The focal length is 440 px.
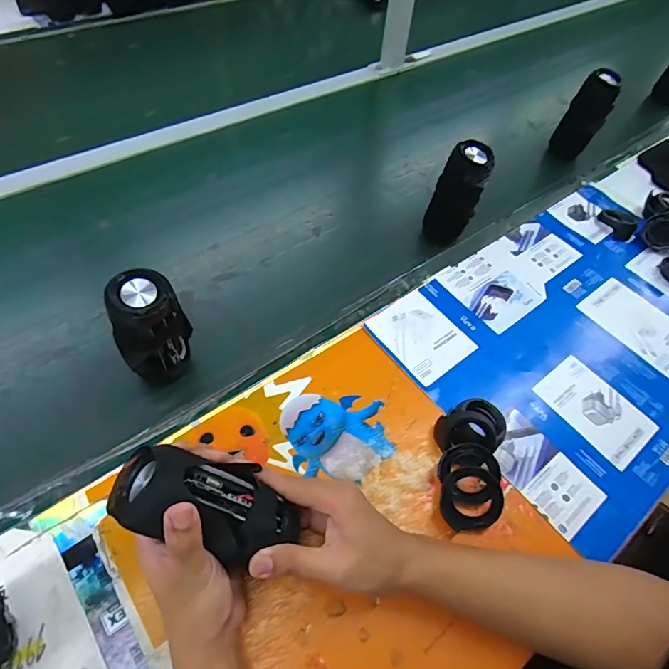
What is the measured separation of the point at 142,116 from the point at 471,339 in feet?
3.641

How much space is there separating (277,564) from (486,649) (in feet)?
0.682

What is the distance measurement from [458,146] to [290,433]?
1.487 ft

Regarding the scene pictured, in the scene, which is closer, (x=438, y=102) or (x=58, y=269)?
(x=58, y=269)

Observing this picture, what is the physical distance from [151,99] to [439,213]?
3.183 feet

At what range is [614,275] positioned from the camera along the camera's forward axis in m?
0.684

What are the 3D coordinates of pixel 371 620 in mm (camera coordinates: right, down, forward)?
(34, 263, 406)

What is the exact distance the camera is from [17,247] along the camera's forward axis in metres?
0.626

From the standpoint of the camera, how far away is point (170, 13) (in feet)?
3.834

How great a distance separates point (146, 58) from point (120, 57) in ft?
0.234

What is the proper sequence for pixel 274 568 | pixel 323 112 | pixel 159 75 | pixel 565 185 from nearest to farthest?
pixel 274 568 < pixel 565 185 < pixel 323 112 < pixel 159 75

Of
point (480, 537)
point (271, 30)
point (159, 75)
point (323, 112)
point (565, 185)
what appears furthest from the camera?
point (271, 30)

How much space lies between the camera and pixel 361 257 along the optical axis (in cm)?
70.1

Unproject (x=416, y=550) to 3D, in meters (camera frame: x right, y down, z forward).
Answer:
(0.071, 0.188, 0.384)

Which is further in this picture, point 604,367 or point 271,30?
point 271,30

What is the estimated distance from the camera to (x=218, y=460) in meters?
0.374

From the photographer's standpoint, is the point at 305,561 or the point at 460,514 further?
the point at 460,514

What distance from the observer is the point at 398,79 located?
3.494 ft

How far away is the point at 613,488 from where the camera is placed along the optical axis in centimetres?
49.2

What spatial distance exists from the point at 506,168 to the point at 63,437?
1027 mm

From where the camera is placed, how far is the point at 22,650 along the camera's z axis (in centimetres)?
37.1

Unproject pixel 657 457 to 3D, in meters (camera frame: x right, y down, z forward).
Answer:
(0.381, 0.145, 0.520)

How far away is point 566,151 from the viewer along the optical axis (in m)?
0.900
